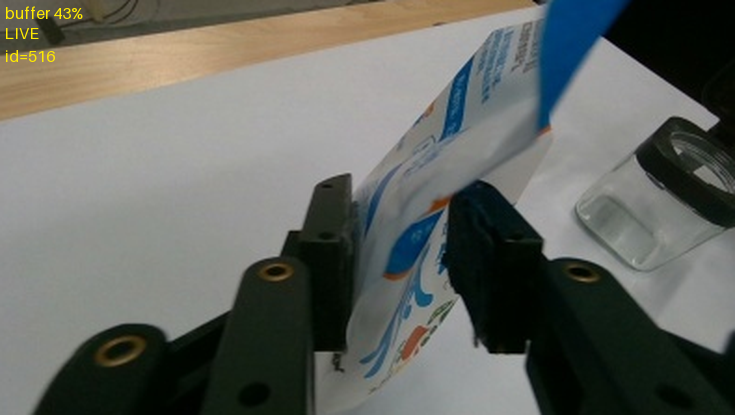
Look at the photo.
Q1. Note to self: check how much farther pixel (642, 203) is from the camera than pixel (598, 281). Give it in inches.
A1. Approximately 8.2in

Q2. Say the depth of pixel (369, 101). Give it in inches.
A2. Approximately 13.2in

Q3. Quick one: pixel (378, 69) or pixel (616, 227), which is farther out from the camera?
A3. Pixel (378, 69)

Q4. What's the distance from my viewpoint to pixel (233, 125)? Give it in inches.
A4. Approximately 10.8in

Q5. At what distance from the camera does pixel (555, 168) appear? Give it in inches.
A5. Approximately 13.9in

